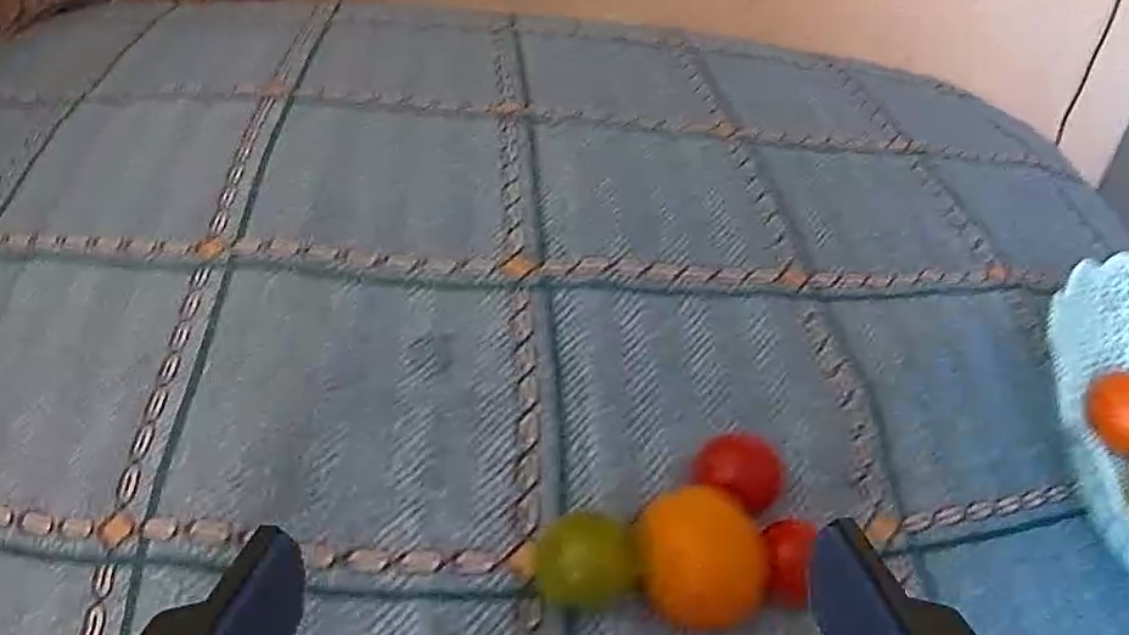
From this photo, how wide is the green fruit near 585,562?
About 2.9 cm.
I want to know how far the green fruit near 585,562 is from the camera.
About 19.5 cm.
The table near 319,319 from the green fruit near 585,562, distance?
About 13.6 cm.
